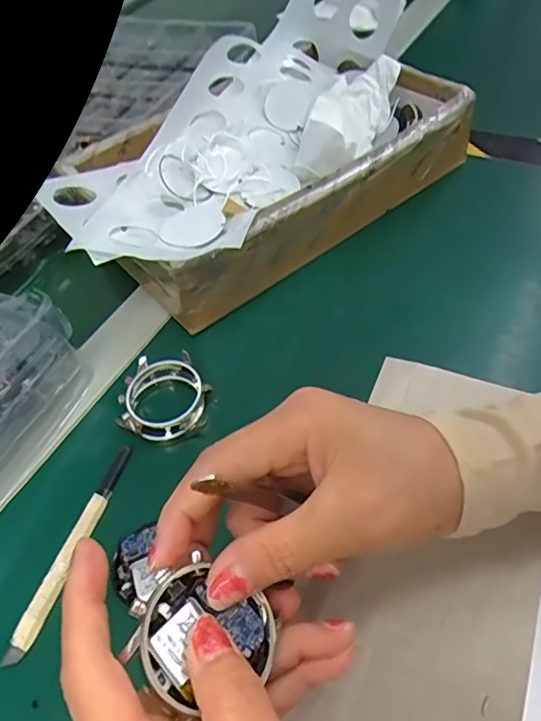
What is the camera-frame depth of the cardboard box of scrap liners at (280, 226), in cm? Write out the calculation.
Edge pixels: (135, 281), (463, 85)
Actual span across the line of sight ≈ 28.7 cm
Span in pixels = √((463 − 135)² + (281 − 85)²) = 382 px
Focal length ≈ 550 px
Depth = focal length × actual span / span in pixels = 550 × 28.7 / 382 = 41.3 cm
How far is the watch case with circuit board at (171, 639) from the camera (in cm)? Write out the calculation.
Edge pixels: (196, 551), (196, 716)
Actual span across the line of sight ≈ 5.4 cm
Span in pixels = 716 − 551 = 165 px
Depth = focal length × actual span / span in pixels = 550 × 5.4 / 165 = 18.0 cm
